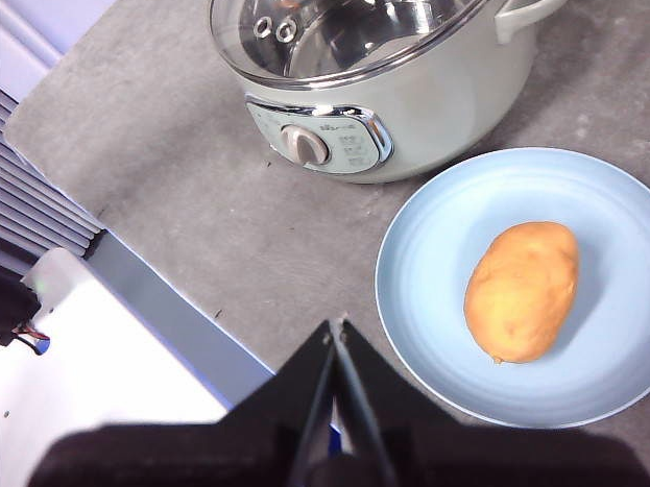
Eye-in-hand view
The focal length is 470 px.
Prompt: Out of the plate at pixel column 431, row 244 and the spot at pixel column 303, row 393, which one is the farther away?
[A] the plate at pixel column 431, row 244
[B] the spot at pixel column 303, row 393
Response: A

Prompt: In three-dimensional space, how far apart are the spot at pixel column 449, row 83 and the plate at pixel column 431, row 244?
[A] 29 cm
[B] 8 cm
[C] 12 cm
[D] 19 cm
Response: C

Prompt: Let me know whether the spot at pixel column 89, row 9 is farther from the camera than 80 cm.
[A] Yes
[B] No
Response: A

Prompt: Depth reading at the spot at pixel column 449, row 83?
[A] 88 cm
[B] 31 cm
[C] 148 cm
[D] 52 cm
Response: B

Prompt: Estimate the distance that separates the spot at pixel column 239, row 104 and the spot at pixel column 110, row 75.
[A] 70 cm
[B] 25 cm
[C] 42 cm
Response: B

